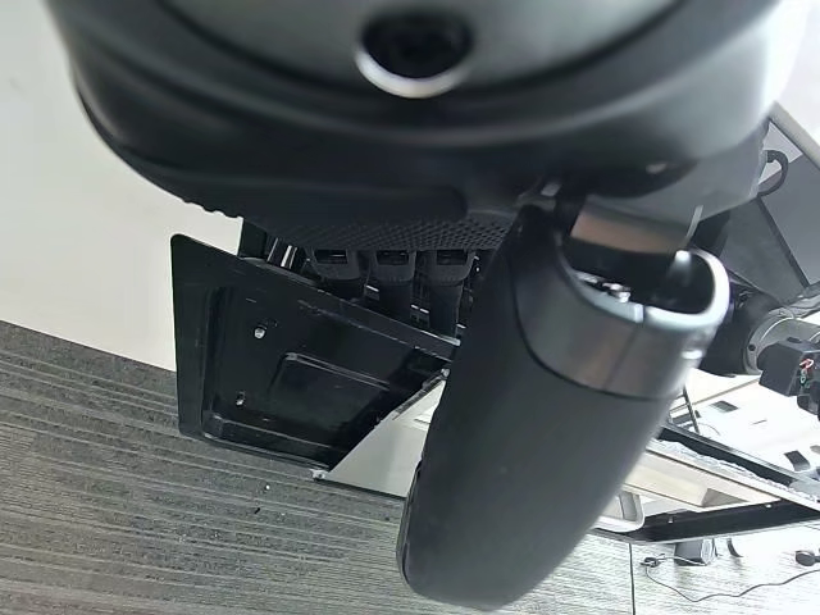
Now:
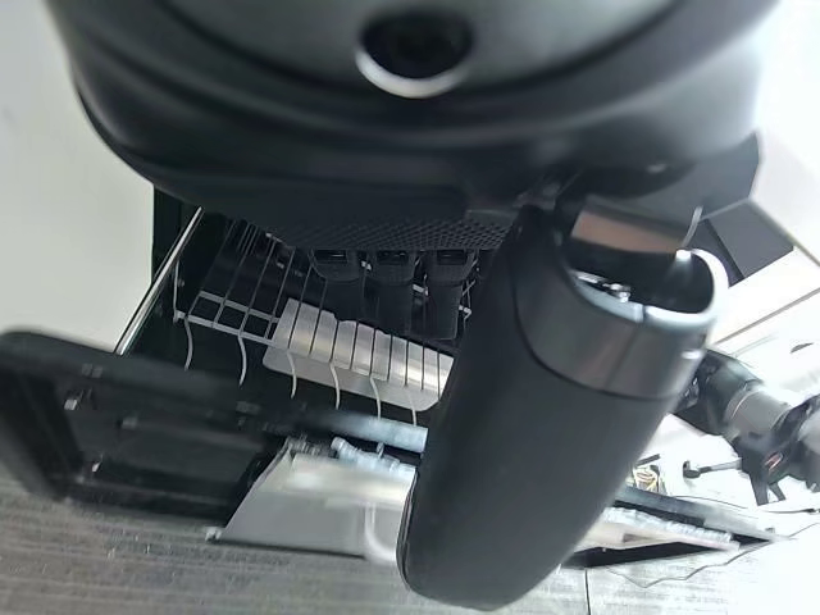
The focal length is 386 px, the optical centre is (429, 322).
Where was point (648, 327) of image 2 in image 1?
on the gripper
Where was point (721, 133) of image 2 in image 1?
on the gripper
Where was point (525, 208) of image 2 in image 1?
on the gripper
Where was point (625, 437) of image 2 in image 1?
on the gripper
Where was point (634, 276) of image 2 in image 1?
on the gripper
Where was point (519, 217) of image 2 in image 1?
on the gripper
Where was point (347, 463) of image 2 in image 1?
hidden
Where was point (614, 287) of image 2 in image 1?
on the gripper
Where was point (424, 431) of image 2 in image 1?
hidden
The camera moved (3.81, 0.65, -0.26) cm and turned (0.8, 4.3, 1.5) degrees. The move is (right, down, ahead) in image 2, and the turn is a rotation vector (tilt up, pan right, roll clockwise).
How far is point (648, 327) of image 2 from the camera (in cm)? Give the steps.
Match in image 1: it moves with the camera, so can't triangulate
Estimated depth ≈ 5.2 cm
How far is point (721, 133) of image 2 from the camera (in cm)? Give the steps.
Match in image 1: it moves with the camera, so can't triangulate
Estimated depth ≈ 4.8 cm
